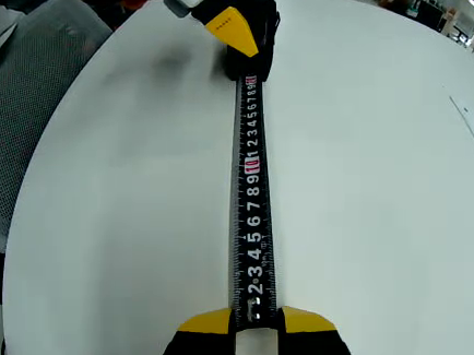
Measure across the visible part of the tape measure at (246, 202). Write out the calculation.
True size ≈ 2.2 cm
Opposite edges: (233, 202), (269, 202)
Apparent size = 269 − 233 = 36 px
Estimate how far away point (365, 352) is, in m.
0.117
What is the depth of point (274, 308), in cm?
11.3
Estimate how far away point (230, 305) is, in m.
0.129
